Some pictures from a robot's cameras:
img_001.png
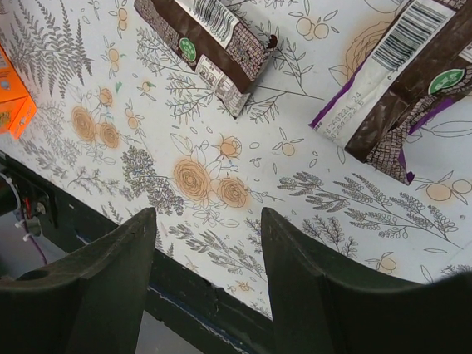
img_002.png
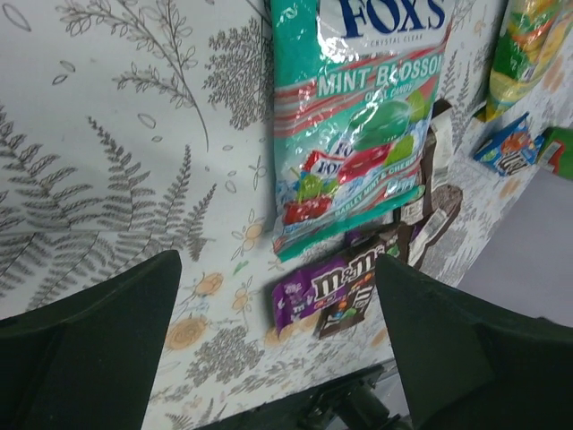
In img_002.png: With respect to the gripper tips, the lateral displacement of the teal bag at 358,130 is 1.7 in to the right.
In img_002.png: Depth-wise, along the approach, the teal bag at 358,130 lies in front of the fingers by 3.1 in.
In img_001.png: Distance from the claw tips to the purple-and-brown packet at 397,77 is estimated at 4.2 in.
